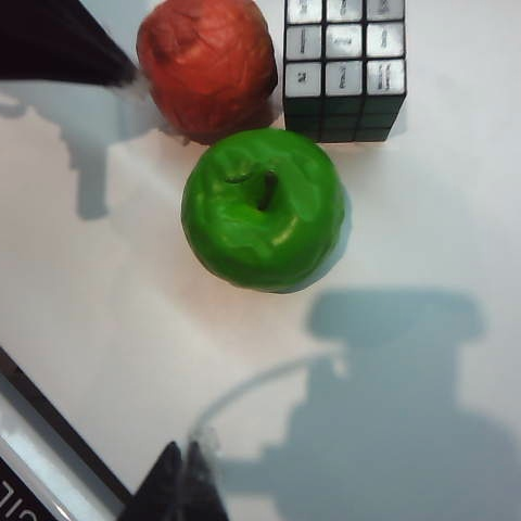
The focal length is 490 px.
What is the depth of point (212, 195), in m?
0.22
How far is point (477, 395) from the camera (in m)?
0.26
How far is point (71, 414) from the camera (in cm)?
28.5
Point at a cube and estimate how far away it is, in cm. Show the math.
Position in the image: (344, 67)
Opposite edges: (284, 71), (405, 71)
Span in the image = 405 - 284 = 121 px
Actual span ≈ 5.5 cm
Distance from the camera = focal length * actual span / span in the image = 490 * 5.5 / 121 = 22.3 cm
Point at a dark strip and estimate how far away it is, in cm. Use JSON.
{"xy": [11, 370], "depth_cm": 29.4}
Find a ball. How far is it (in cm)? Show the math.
Position in the image: (206, 65)
Opposite edges: (149, 83), (272, 48)
Span in the image = sqrt((272 - 149)^2 + (83 - 48)^2) = 128 px
Actual span ≈ 6.3 cm
Distance from the camera = focal length * actual span / span in the image = 490 * 6.3 / 128 = 24.1 cm
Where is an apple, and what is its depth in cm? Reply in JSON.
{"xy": [264, 207], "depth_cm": 22.2}
